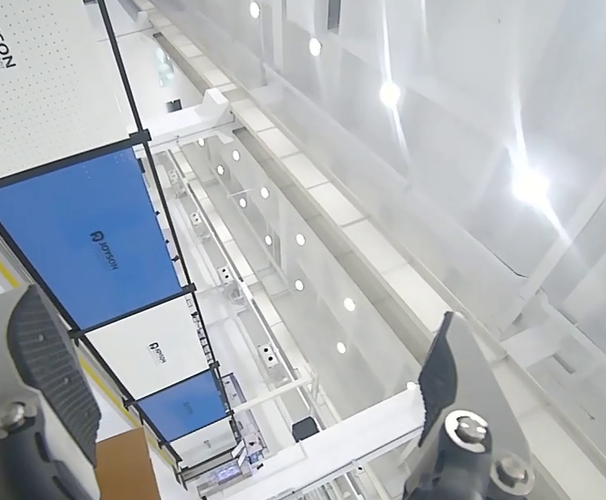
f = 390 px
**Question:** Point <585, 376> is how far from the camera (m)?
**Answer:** I'd say 6.22 m.

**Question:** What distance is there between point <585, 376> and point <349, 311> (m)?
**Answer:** Around 4.65 m.

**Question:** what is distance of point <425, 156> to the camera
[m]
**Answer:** Close to 7.67 m.

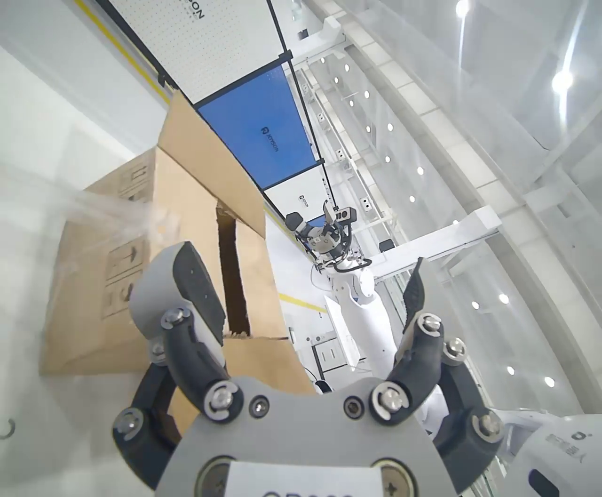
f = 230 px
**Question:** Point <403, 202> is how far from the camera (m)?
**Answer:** I'd say 8.11 m.

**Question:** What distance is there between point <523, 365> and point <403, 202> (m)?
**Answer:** Around 5.95 m.

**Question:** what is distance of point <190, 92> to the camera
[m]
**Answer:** Close to 2.05 m.

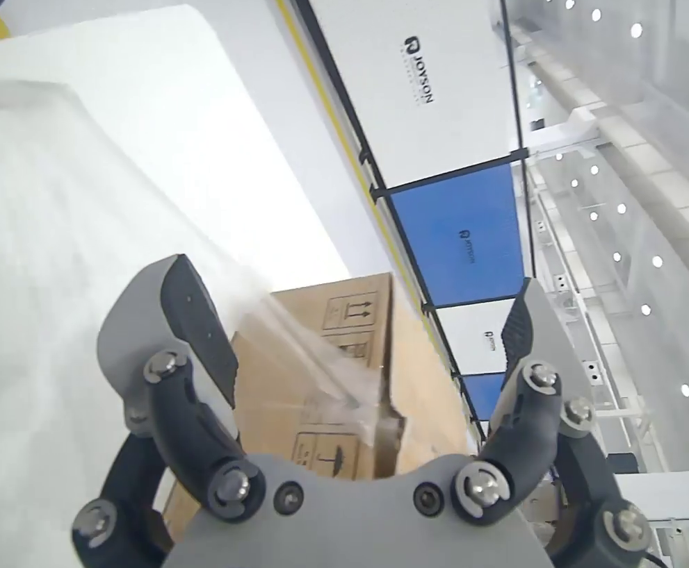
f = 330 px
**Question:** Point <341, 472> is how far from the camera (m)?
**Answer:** I'd say 0.21 m.

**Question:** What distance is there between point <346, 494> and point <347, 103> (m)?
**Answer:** Around 2.53 m.

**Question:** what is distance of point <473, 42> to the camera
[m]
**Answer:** Close to 1.80 m.

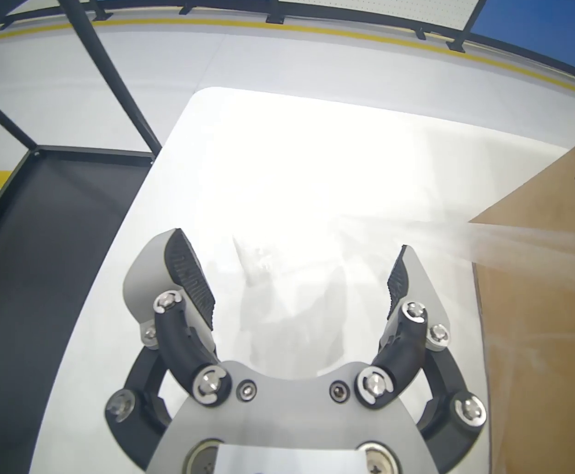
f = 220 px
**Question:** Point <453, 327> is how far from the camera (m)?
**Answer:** I'd say 0.18 m.

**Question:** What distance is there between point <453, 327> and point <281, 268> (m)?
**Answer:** Around 0.16 m.

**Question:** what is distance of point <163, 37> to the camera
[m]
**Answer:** Close to 1.50 m.

